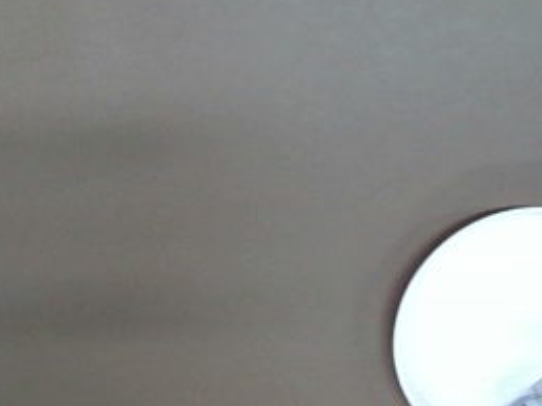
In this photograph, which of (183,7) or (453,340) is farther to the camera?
(453,340)

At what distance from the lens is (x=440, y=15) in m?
0.548

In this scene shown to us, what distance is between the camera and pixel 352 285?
57.5 centimetres

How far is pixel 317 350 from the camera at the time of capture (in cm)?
58.2

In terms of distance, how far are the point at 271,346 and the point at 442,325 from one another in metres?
0.124

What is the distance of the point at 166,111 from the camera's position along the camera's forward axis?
552mm

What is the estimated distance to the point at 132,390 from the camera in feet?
1.907

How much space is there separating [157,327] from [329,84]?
0.205 m

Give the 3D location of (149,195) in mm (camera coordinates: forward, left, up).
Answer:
(560, 83, 4)

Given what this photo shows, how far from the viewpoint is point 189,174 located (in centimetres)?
55.9

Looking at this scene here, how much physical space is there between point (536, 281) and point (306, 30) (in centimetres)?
23.6

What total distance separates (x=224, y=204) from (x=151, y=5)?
136mm

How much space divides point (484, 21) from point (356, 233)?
159 millimetres

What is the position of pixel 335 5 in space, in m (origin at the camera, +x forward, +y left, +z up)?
(0.545, -0.041, 0.125)

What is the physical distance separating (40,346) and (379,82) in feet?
0.984

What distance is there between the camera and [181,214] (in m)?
0.563

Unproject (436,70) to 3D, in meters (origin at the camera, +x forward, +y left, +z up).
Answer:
(0.554, -0.108, 0.085)

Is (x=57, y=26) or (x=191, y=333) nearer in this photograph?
(x=57, y=26)

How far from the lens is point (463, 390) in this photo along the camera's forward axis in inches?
23.05

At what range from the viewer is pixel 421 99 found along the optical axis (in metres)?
0.557
